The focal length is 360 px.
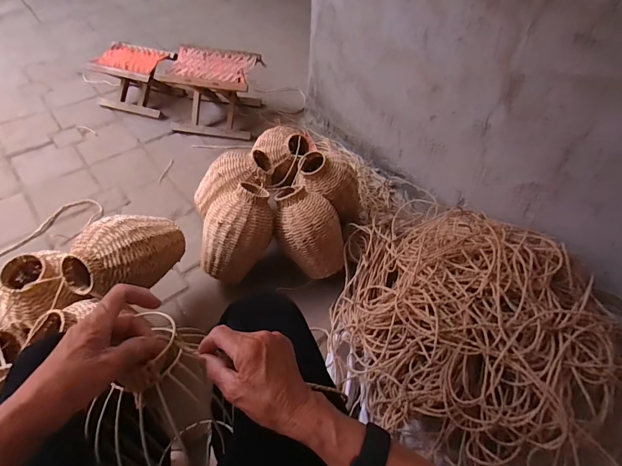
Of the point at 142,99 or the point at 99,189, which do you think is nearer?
the point at 99,189

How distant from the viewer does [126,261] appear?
2.355ft

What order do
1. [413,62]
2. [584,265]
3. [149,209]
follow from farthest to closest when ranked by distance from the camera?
[149,209]
[413,62]
[584,265]

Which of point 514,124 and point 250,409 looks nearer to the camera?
point 250,409

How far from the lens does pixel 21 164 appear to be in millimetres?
1312

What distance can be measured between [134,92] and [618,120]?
165.0 cm

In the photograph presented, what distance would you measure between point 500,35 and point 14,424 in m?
1.072

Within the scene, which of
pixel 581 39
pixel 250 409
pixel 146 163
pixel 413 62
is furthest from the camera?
pixel 146 163

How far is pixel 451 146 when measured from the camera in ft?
3.644

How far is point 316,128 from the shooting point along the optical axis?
157.3cm

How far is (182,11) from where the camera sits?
2.223 metres

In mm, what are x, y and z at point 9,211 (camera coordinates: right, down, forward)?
(-962, -70, 1153)

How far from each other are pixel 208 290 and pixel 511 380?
78.6 cm

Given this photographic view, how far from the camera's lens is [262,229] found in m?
0.915

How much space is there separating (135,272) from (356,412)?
1.949 feet

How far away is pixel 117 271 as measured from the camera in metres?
0.712

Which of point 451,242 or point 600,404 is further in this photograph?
point 451,242

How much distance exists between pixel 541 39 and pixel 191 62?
114.7 cm

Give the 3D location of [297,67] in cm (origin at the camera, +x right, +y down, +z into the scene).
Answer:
(-9.0, -111.5, 243.0)

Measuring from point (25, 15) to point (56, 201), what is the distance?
65.34 inches

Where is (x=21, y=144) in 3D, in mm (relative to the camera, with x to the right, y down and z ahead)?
(-1097, -333, 1367)

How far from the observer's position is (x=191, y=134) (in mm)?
1482

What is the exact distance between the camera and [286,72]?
2.279 m
